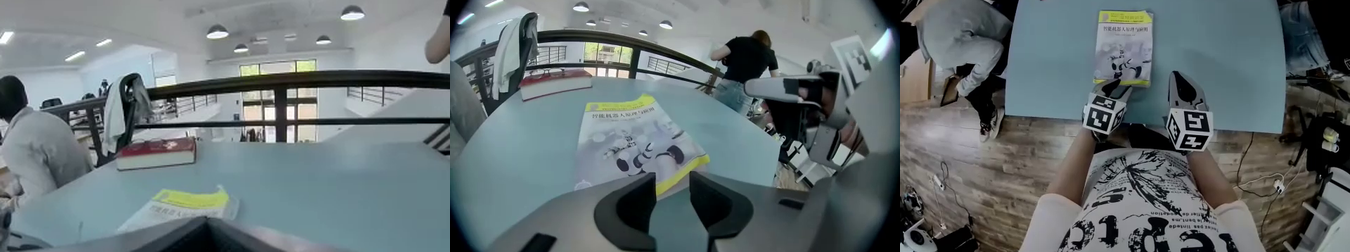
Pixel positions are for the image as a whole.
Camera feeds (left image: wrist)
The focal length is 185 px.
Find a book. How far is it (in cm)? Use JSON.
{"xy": [178, 207], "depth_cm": 35.3}
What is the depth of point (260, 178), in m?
0.457
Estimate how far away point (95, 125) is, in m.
1.382
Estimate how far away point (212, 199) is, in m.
0.371
